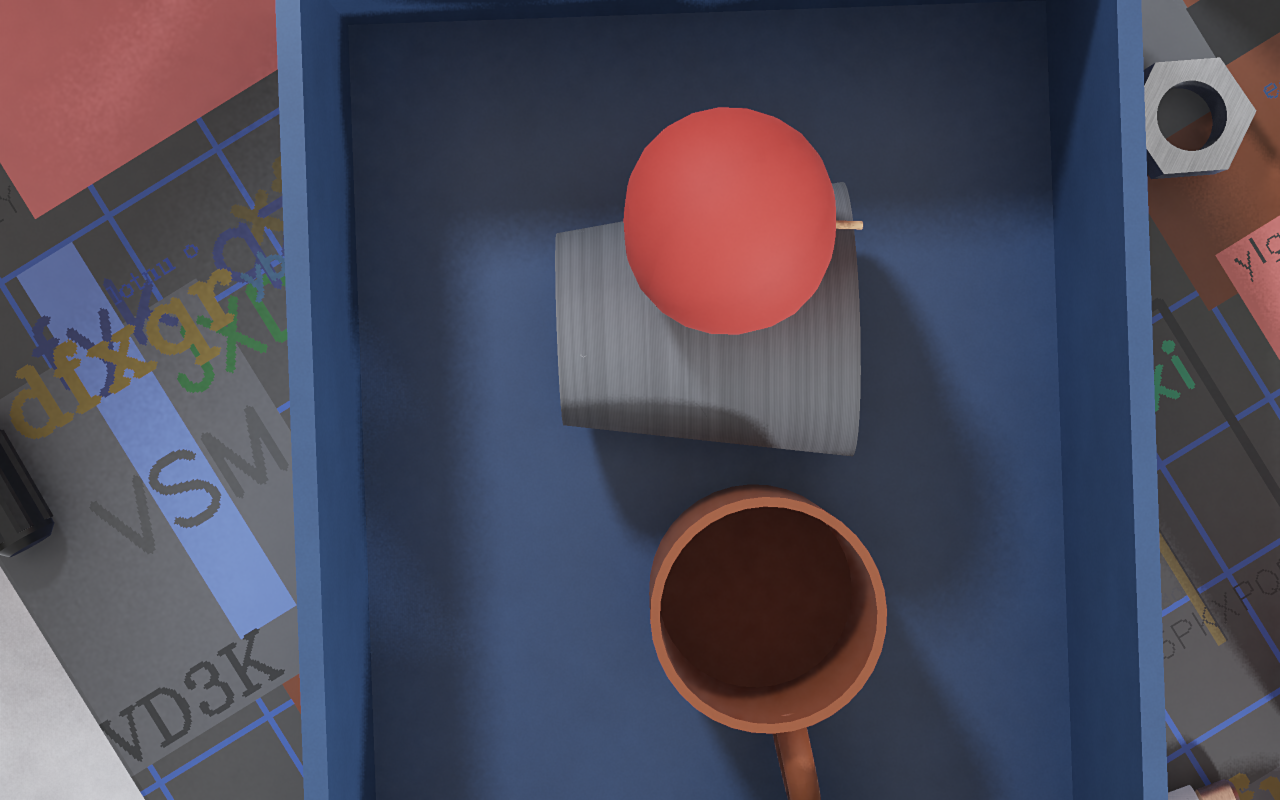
### Is distance camera to the cup seen at x=702, y=371 smaller than 120 cm?
Yes

### From the camera, how far is the nut seen at x=1221, y=106? No need to be exact.
About 79 cm

### The mug seen at x=767, y=617 is how far from the camera? No need to be exact.
About 80 cm

### What depth would a depth sensor at the camera report for point x=783, y=534? No need to be exact.
About 80 cm

### What's the z-distance of point x=721, y=393 from the camera? No need to be exact.
About 73 cm

### Estimate how far from the lens point x=73, y=276 is. No need to be exact.
About 81 cm

